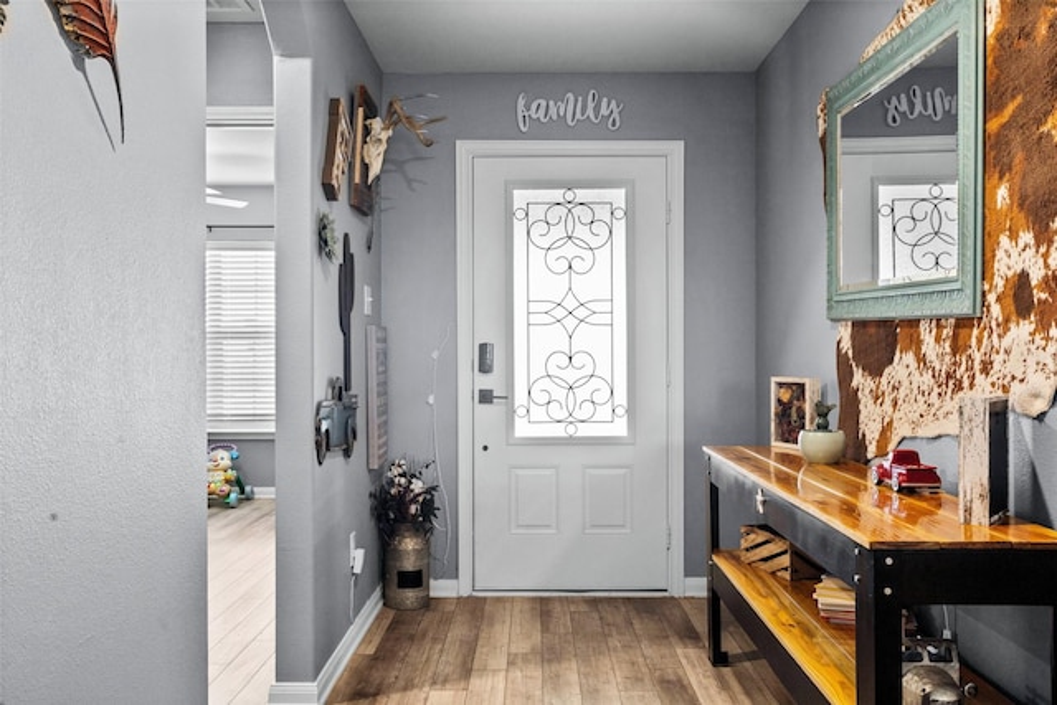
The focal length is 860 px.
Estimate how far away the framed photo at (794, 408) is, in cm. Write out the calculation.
Edge pixels: (790, 376), (790, 449)
Real size: about 27.4 cm
Apparent size = 449 - 376 = 73 px
Distance = focal length * real size / apparent size = 860 * 27.4 / 73 = 322.8 cm
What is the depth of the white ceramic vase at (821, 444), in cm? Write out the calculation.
Edge pixels: (798, 446), (844, 446)
Real size: about 15.1 cm
Apparent size = 844 - 798 = 46 px
Distance = focal length * real size / apparent size = 860 * 15.1 / 46 = 282.3 cm
